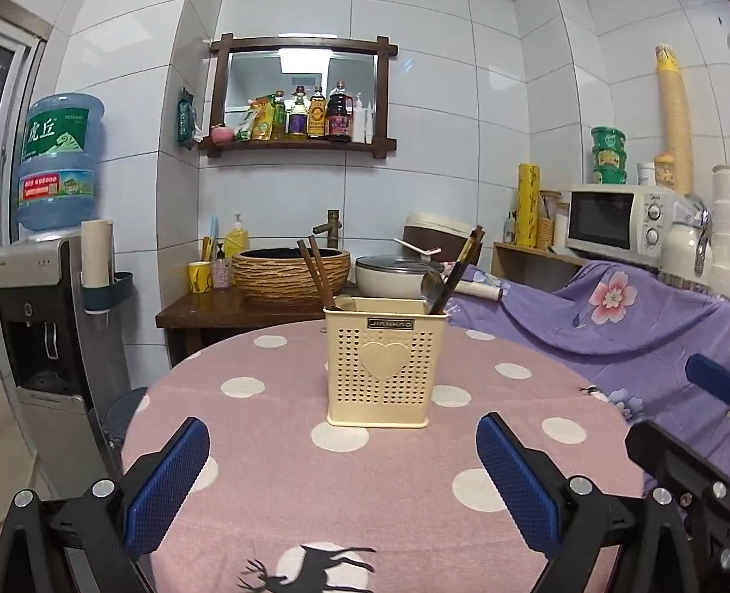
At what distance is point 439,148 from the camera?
1.343 metres

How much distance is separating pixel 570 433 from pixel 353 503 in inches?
12.87

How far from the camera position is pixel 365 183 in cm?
132.3

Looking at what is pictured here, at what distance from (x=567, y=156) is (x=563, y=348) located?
0.902m

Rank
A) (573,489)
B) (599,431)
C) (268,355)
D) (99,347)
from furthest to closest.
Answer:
(99,347) → (268,355) → (599,431) → (573,489)

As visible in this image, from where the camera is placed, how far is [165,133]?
811 millimetres

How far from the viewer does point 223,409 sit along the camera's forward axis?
424mm

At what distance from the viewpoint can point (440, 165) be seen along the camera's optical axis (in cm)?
136.1

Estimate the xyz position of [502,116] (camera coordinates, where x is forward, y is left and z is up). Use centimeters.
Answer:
(135.2, -66.8, 87.7)

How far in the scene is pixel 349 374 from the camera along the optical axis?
0.397 meters

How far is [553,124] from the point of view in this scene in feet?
3.973

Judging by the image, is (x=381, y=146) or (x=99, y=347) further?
(x=381, y=146)

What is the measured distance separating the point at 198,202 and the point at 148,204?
0.410m

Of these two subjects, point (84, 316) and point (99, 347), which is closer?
point (84, 316)

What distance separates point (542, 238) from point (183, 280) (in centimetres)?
142.8

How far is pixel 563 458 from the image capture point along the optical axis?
0.335m

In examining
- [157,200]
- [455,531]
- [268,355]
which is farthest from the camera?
[157,200]

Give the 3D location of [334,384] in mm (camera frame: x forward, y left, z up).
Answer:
(402, 38, -108)

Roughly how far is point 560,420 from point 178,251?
117.0cm

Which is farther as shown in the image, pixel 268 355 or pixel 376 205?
pixel 376 205

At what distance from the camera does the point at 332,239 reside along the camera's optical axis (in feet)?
4.145

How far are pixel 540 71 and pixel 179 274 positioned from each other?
184.1 centimetres

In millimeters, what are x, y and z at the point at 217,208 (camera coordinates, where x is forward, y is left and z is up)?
(1230, 591, 365)
